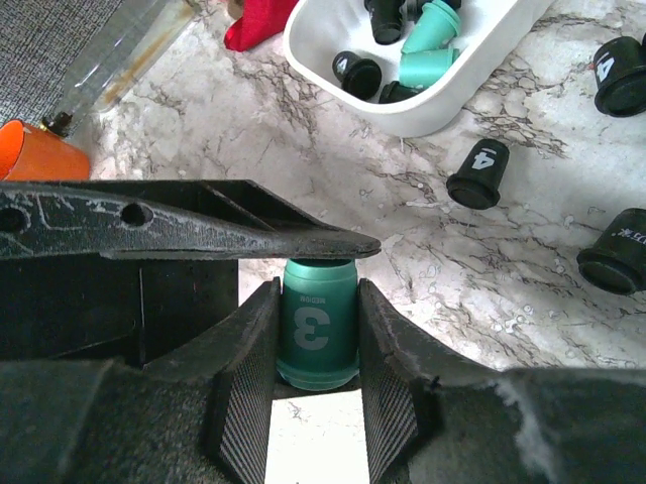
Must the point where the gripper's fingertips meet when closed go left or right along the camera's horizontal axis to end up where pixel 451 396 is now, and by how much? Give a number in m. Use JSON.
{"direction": "right", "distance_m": 0.020}

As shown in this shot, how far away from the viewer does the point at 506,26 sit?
10.13 inches

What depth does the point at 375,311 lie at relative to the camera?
111mm

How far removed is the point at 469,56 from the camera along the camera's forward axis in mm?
247

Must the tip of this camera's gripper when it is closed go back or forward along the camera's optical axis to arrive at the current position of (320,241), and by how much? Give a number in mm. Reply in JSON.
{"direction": "back", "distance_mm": 18}

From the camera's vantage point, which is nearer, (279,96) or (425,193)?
(425,193)

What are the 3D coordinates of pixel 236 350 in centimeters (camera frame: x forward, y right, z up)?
(8.3, -1.9, -2.2)

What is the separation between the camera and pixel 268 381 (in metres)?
0.118

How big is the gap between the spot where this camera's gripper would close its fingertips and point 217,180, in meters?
0.066

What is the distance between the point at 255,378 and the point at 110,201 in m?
0.072

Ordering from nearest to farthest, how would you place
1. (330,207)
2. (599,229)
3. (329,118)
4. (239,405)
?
(239,405), (599,229), (330,207), (329,118)

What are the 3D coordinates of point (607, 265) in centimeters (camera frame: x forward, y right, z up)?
(21.2, 15.2, -1.2)

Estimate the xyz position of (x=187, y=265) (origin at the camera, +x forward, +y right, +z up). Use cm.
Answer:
(16.9, -5.9, -0.9)

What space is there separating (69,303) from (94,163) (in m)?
0.459

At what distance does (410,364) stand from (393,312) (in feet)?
0.117

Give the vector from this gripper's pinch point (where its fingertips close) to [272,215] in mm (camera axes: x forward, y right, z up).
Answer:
(20, -17, 30)

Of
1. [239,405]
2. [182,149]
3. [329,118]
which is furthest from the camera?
[182,149]

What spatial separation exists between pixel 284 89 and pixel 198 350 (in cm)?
36.4

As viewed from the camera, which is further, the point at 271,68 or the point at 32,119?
the point at 32,119

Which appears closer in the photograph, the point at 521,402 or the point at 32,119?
the point at 521,402

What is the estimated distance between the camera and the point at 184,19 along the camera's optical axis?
0.507 m

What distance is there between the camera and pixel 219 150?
418 mm

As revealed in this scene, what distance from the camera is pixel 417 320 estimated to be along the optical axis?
28.2 centimetres

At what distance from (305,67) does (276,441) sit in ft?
0.984

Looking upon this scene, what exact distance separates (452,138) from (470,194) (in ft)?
0.218

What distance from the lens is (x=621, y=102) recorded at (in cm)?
24.2

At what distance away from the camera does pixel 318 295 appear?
0.127 meters
